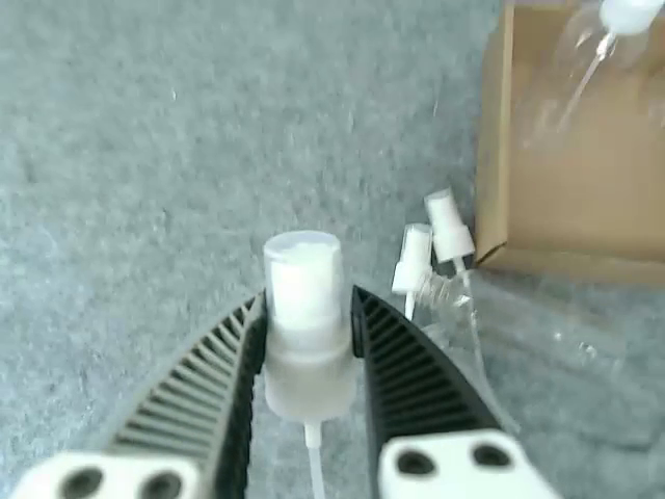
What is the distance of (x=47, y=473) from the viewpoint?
0.072 metres

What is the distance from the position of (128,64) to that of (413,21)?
25.6 centimetres

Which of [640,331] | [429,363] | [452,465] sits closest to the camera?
[452,465]

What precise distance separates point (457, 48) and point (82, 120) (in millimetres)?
327

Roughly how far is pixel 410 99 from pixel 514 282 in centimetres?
17.2

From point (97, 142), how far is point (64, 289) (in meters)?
0.124

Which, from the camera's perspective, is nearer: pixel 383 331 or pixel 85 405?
pixel 383 331

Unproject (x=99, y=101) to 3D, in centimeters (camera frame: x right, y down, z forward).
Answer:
(-20.0, -13.2, 40.5)

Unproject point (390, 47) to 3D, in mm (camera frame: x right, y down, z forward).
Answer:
(51, -180, 408)

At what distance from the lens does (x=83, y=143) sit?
15.36 inches

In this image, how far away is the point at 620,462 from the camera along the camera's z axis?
29.9 centimetres

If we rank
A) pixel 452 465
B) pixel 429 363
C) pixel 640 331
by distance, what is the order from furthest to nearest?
pixel 640 331 > pixel 429 363 > pixel 452 465

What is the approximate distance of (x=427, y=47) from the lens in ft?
1.339

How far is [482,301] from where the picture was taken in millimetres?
328

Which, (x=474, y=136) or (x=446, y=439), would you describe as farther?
(x=474, y=136)

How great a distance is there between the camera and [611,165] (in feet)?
1.214

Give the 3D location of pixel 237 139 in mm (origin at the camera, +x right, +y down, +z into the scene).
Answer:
(-77, -94, 385)

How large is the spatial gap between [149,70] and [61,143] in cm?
9.7

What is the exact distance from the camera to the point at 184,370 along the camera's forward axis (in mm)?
101

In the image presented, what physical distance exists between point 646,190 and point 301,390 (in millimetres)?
352

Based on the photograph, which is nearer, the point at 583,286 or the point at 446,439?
the point at 446,439

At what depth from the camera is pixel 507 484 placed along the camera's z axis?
71 mm

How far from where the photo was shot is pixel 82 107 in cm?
40.4
